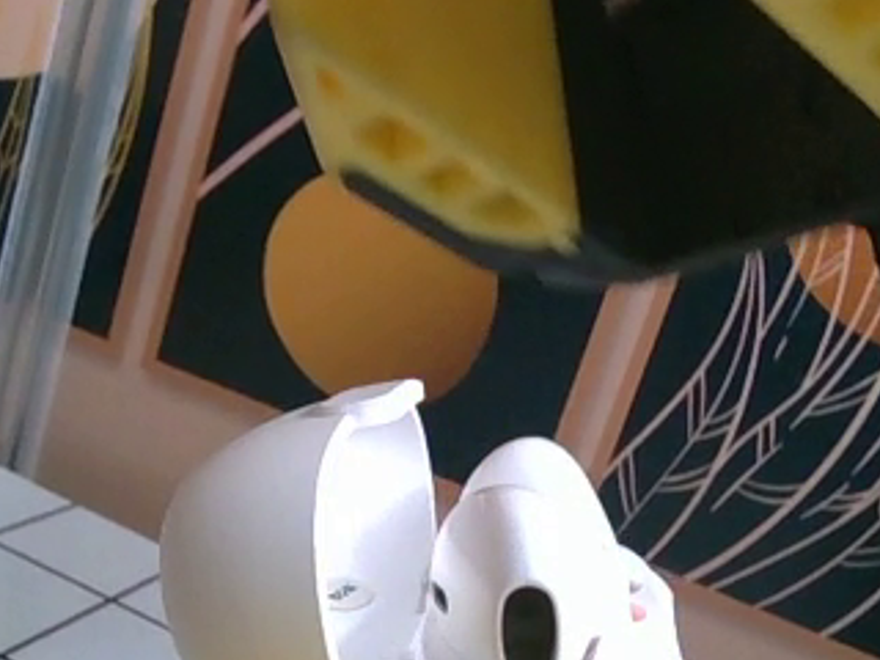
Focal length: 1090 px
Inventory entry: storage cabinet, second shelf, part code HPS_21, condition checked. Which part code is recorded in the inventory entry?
HPS_21
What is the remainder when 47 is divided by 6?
The remainder is 5.
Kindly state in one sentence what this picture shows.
The picture shows glossy white rounded objects beneath a yellow and black object, in front of a dark decorative backdrop with orange and pale pink designs.
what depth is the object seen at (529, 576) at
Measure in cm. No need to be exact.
Roughly 7 centimetres.
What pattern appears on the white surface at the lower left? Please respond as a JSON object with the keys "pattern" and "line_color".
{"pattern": "grid", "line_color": "dark"}
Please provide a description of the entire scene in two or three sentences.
Glossy white rounded objects stand at the bottom of the view, one a hollow, shell-like form and the other bearing a dark oval. A yellow and black object, apparently part of the gripper, extends in from the top, and a translucent vertical strip is visible at the left. Behind them is a decorative dark backdrop with orange rounded shapes and pale lines, beside a white surface marked with a grid.
